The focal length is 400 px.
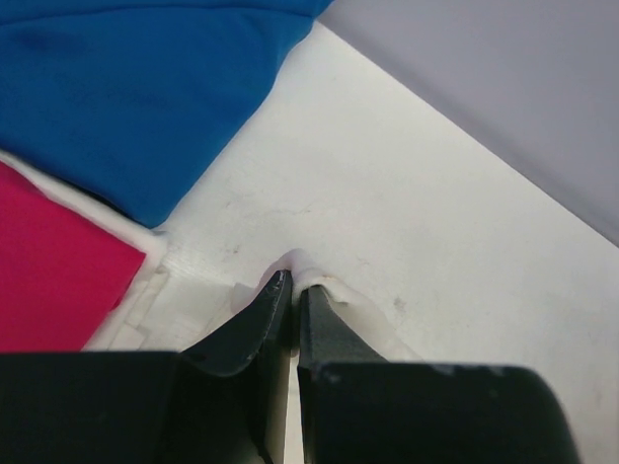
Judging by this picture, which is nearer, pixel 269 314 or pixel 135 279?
pixel 269 314

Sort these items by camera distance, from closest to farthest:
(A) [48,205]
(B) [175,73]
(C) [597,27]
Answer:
(A) [48,205]
(B) [175,73]
(C) [597,27]

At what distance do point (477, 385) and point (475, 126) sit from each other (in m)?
0.566

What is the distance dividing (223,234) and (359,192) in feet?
0.528

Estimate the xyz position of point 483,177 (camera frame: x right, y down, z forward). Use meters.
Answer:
(0.237, -0.074, 0.540)

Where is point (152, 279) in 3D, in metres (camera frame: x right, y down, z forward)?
(-0.126, 0.038, 0.320)

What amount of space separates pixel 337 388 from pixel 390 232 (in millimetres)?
433

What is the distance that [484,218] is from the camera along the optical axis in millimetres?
528

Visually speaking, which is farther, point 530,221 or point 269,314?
point 530,221

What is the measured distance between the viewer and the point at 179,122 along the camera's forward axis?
12.14 inches

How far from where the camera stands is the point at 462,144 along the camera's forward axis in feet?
1.744

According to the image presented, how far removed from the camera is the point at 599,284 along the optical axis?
62.0 centimetres

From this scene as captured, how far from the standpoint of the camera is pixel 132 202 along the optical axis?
0.284m

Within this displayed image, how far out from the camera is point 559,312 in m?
0.567

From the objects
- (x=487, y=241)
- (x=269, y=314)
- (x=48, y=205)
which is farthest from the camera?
(x=487, y=241)

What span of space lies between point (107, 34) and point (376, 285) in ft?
1.082

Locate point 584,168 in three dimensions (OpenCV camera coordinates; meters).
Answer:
(0.381, -0.088, 0.547)

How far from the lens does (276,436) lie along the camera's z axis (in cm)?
7.7

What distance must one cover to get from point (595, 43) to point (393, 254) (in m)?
0.286

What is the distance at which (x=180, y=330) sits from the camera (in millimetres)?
339

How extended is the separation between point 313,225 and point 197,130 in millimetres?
153

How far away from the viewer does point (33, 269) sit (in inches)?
9.93

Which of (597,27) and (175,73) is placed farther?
(597,27)
